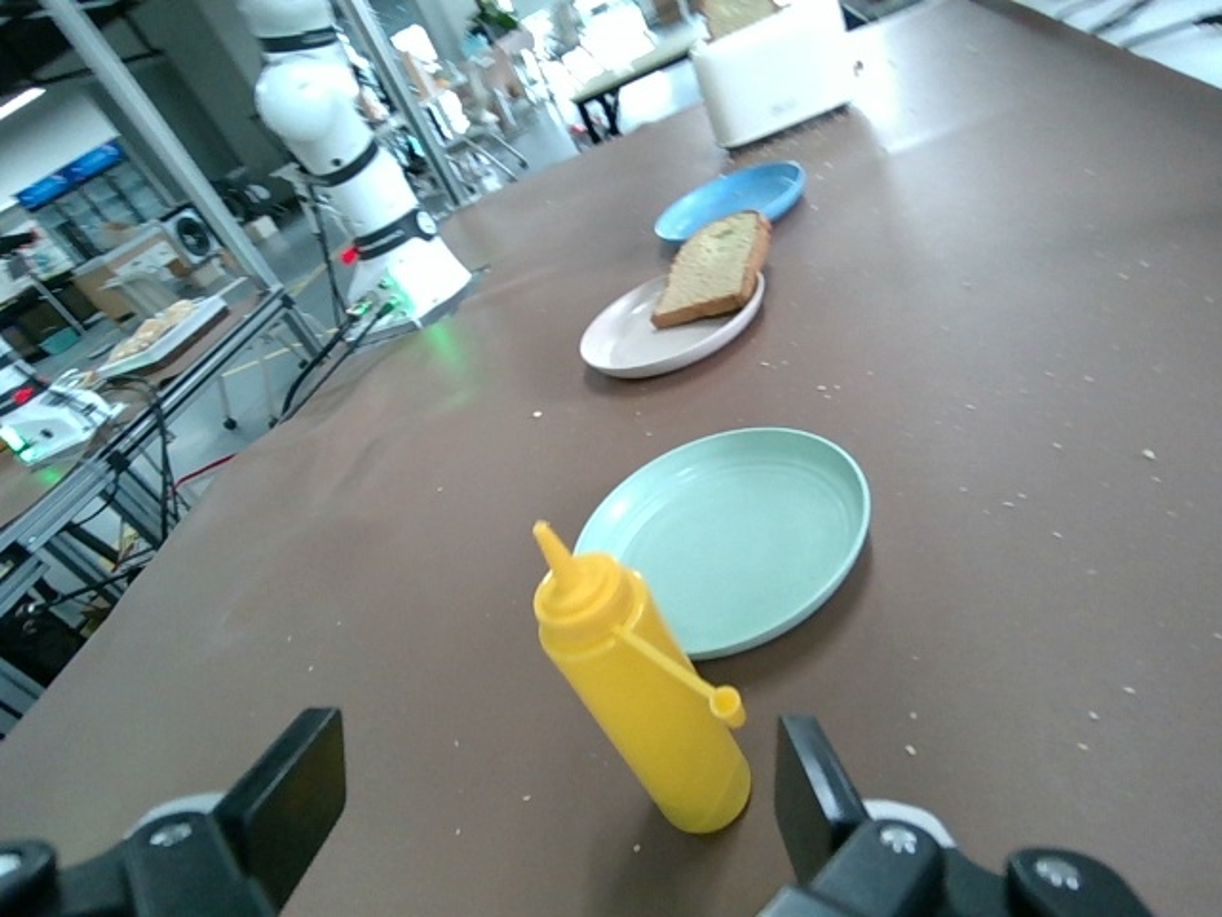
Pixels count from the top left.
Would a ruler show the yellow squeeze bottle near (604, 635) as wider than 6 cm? no
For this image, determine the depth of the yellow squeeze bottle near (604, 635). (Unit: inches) 10.8 in
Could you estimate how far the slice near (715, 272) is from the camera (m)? 0.754 m
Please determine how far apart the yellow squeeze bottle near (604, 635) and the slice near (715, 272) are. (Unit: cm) 55.6 cm
